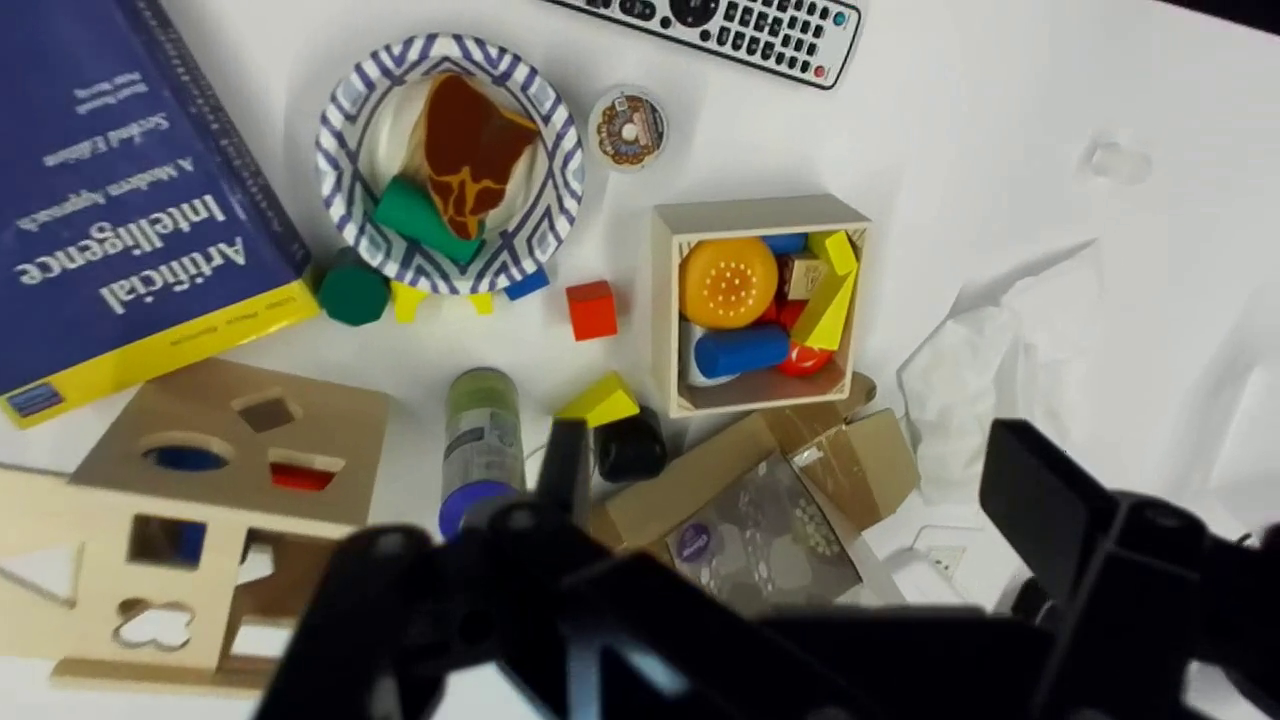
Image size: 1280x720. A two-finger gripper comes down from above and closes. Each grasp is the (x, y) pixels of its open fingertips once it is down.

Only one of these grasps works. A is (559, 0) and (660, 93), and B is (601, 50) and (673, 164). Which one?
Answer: B

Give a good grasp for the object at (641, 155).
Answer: [[580, 161], [663, 82]]

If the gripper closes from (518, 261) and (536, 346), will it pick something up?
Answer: No

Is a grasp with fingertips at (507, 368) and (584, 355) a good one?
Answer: No

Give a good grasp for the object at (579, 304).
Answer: [[554, 311], [625, 298]]

